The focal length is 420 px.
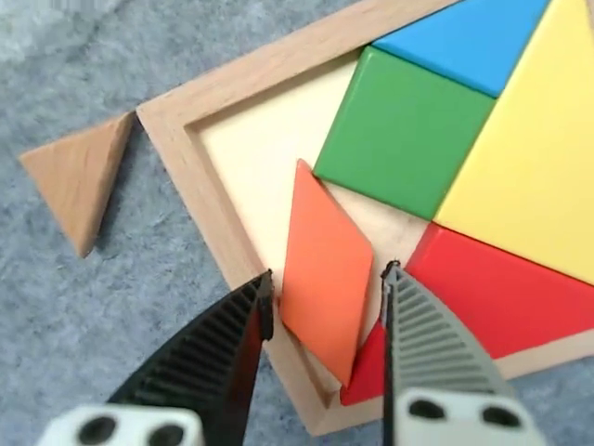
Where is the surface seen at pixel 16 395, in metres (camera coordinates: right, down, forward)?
(-0.104, 0.064, 0.155)

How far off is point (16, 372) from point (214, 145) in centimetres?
11.3

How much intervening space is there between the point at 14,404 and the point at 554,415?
19.6 cm

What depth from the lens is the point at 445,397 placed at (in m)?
0.07

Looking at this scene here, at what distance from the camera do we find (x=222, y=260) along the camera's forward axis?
125mm

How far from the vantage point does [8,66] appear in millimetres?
118

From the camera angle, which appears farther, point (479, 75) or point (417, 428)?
point (479, 75)

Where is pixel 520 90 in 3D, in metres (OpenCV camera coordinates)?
(0.055, -0.033, 0.104)

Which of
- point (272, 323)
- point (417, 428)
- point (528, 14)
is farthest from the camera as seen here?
point (272, 323)

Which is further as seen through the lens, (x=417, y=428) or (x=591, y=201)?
(x=591, y=201)

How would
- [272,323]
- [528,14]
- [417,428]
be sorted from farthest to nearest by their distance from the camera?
[272,323], [528,14], [417,428]

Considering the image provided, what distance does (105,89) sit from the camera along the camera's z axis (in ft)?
0.39

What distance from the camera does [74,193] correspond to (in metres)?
0.12

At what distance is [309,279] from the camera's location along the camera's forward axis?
0.414ft

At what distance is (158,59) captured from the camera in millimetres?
115

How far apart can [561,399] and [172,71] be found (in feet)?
0.54

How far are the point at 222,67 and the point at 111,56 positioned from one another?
33mm

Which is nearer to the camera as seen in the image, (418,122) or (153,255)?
(418,122)

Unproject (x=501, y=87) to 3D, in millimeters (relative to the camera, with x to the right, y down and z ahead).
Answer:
(51, -33, 104)

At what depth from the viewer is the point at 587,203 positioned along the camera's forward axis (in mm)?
113

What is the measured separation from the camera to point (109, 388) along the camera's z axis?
15.2 centimetres

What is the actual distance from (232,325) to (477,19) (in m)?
0.10

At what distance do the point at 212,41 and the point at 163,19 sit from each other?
1.4cm
